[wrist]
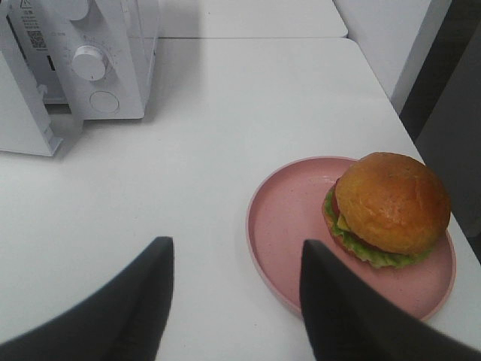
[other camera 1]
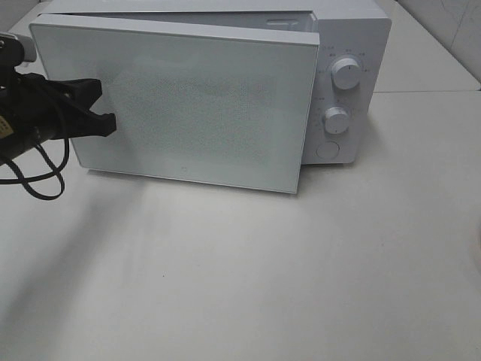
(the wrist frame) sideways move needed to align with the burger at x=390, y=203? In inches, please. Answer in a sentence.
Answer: Seen from the wrist camera, the burger at x=390, y=203 is offset from the fingertips by 5.3 inches right.
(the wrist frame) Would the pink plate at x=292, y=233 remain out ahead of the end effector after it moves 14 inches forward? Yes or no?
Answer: No
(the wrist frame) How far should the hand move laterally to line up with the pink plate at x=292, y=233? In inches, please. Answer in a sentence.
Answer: To be in line with the pink plate at x=292, y=233, the fingertips should slide 2.4 inches right.
